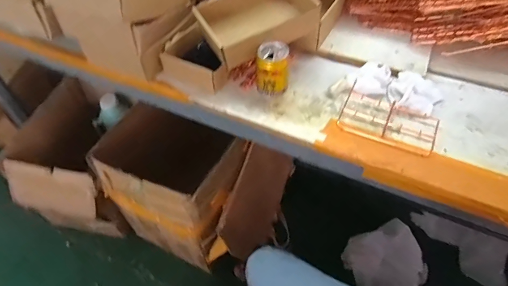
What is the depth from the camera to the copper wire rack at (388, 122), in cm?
58.7
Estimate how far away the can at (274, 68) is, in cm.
64.5
